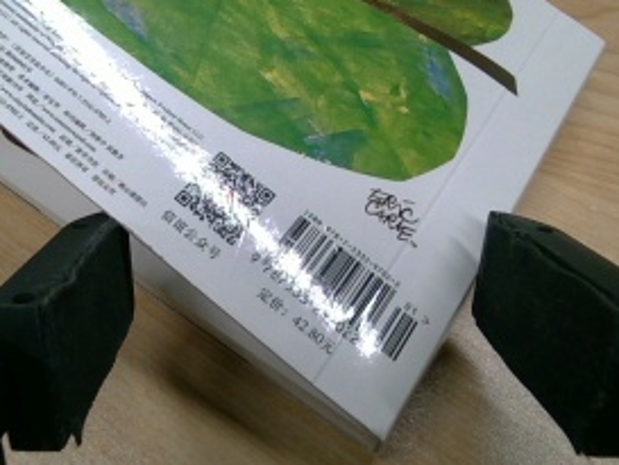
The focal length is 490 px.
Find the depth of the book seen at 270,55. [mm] It's about 102 millimeters away.
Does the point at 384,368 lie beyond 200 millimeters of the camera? nope
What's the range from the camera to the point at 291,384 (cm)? It's roughly 10.6 centimeters from the lens.
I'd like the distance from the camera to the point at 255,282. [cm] About 8.6 centimeters.
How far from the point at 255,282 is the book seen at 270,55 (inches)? Looks like 1.9 inches.
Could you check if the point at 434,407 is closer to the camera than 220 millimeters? yep
